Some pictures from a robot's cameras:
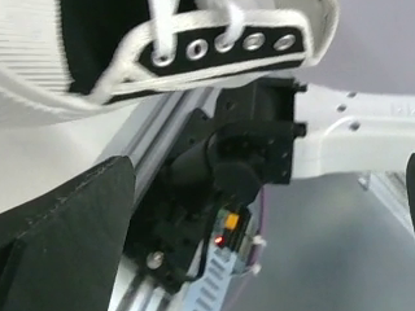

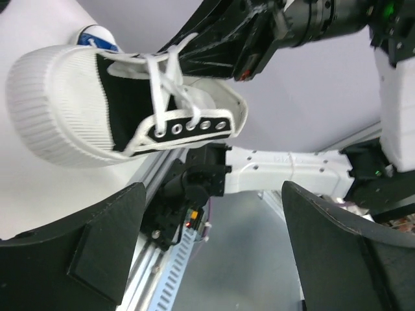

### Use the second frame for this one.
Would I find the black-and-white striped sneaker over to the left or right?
left

